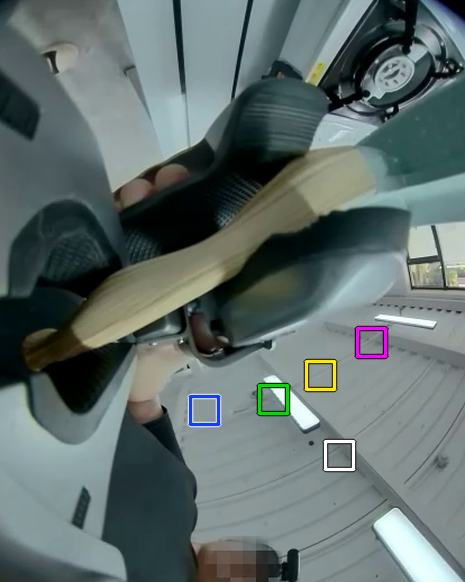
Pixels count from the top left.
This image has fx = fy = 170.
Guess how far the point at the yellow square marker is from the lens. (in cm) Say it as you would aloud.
Two hundred twenty-six centimetres
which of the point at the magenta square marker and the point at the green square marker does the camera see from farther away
The point at the magenta square marker
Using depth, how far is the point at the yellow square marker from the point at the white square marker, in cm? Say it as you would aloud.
One hundred thirty centimetres
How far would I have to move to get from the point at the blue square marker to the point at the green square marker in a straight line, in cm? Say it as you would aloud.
One hundred fifteen centimetres
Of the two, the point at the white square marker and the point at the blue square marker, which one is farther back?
The point at the blue square marker
